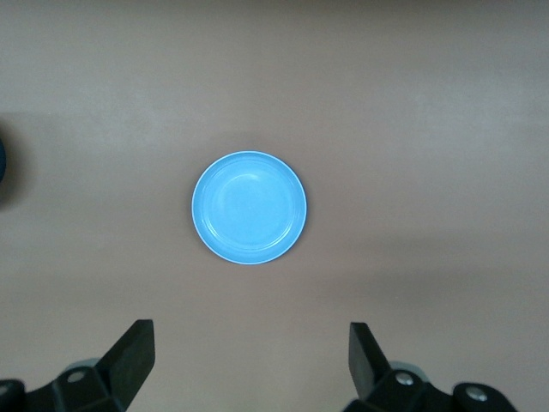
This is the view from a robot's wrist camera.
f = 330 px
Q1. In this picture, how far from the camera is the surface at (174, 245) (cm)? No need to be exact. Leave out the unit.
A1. 60

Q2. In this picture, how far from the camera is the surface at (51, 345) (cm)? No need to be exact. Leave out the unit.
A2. 62

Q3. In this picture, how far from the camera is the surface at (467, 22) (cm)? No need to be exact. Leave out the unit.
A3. 57

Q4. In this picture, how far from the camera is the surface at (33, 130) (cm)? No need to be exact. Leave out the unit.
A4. 58

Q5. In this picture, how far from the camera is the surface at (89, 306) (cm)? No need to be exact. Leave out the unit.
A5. 61

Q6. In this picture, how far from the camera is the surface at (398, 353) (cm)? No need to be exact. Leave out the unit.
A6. 63

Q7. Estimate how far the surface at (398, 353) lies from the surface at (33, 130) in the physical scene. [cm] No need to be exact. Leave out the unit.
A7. 78

